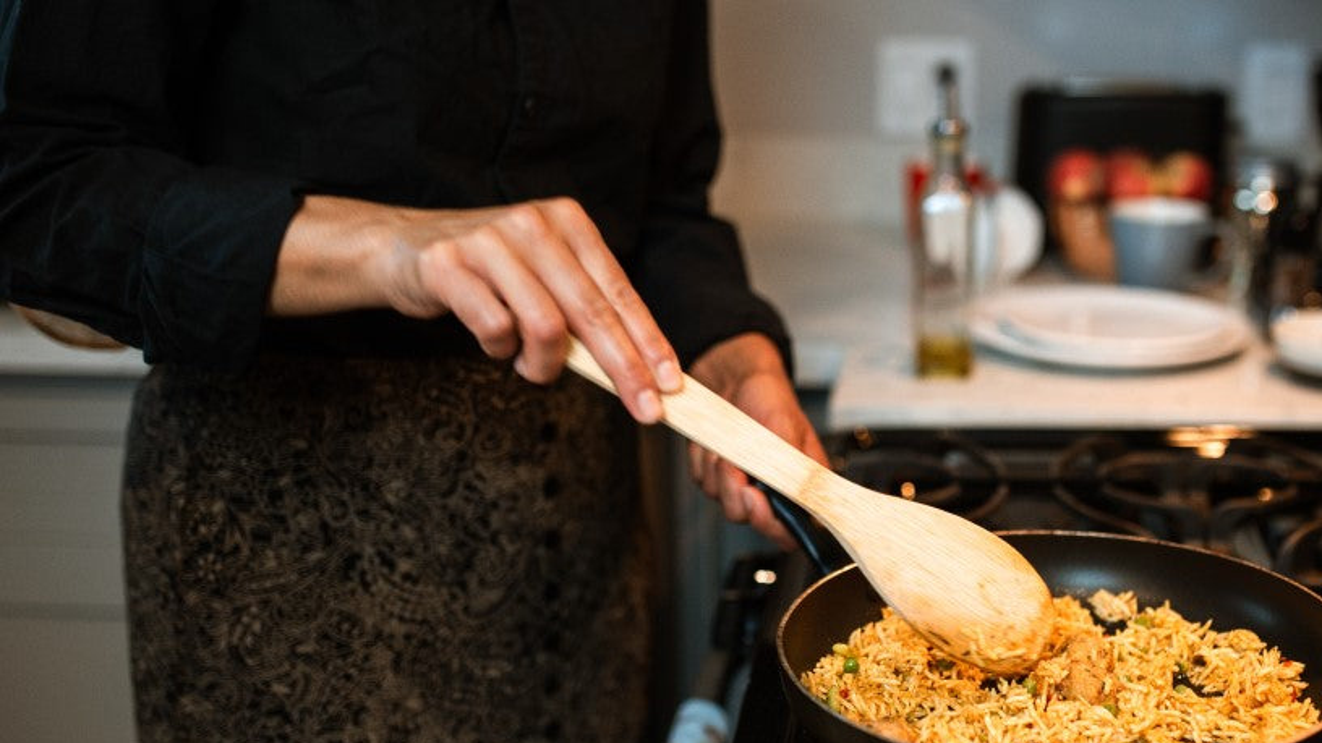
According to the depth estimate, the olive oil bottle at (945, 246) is 1.8 m from the camera.
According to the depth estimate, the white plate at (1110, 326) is 2.0 m from the camera.
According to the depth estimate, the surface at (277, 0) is 1.4 m from the camera.
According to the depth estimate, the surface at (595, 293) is 1.2 m from the camera.
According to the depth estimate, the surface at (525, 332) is 1.2 m from the camera.
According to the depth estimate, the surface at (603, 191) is 1.6 m from the camera.
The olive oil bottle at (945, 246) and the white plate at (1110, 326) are 0.2 m apart.
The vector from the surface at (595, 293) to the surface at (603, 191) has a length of 0.4 m.
